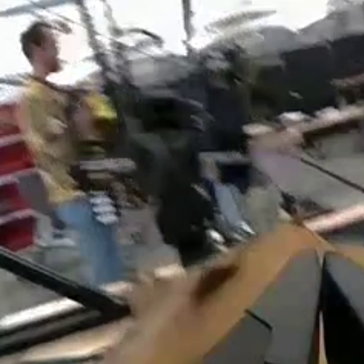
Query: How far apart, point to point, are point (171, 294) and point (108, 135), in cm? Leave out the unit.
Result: 23.4
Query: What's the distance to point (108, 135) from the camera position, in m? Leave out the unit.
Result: 0.581
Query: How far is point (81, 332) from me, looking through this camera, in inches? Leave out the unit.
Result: 29.7
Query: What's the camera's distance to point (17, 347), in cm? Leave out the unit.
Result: 76.8
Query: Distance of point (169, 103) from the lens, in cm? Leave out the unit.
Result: 59.8
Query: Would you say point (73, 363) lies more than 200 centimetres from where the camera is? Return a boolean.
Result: False
